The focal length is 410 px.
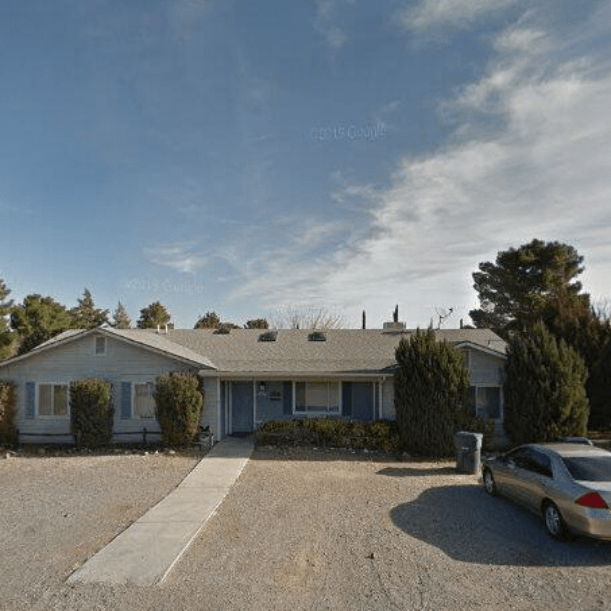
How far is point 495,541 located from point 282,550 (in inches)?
152

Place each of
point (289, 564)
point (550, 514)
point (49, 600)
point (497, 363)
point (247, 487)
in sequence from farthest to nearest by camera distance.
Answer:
point (497, 363), point (247, 487), point (550, 514), point (289, 564), point (49, 600)

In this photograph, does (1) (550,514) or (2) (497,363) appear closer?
(1) (550,514)

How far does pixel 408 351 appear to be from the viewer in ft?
48.3

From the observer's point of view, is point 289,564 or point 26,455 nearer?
point 289,564

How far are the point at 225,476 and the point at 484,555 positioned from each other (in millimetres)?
7134

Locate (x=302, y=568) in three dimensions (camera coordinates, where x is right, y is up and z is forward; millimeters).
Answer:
(-48, -4184, 6091)

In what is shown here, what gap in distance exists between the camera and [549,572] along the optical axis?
20.0 ft

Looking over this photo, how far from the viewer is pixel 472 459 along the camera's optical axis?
12.0 meters

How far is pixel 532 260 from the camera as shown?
100ft

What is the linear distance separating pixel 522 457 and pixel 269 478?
21.3 ft

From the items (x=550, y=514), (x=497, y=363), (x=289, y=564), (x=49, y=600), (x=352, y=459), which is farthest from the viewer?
(x=497, y=363)

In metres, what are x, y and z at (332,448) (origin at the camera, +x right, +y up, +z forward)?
(1.00, -5.51, 15.12)

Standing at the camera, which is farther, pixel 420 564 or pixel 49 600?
pixel 420 564

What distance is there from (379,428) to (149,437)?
896 centimetres

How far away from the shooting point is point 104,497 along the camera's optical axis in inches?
375

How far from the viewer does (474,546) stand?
695 centimetres

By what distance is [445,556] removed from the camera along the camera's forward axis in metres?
6.58

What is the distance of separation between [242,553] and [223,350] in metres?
13.7

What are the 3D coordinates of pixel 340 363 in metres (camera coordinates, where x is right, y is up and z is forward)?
(1.50, -2.68, 17.92)

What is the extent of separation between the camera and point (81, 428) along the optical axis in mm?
14778

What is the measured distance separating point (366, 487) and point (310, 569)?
4725 mm

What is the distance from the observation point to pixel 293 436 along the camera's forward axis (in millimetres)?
15485
